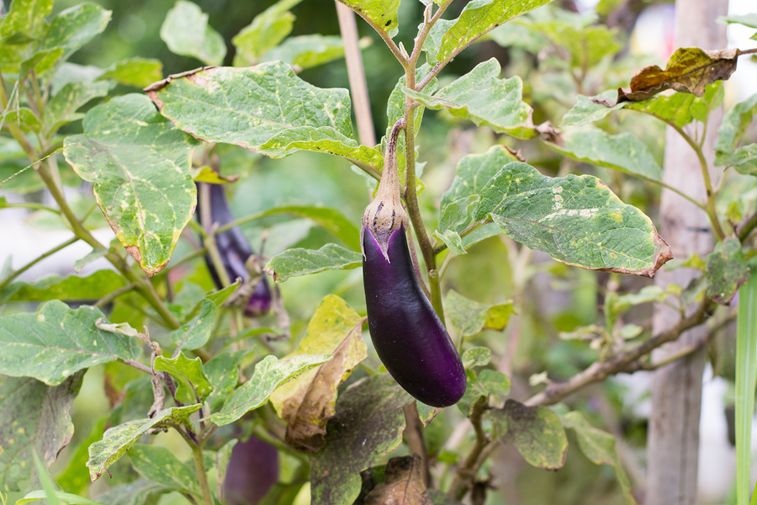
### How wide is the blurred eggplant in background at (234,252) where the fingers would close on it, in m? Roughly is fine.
I'd say 0.05 m.

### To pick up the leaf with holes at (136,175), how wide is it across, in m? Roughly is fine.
About 0.08 m, judging by the image.

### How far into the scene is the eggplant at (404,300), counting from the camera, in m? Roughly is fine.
Approximately 0.45 m.

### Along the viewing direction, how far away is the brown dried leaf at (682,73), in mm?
Estimated at 488 mm.

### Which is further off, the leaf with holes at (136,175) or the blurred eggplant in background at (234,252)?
The blurred eggplant in background, by depth.

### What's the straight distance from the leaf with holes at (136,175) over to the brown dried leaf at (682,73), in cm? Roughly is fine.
About 38 cm.

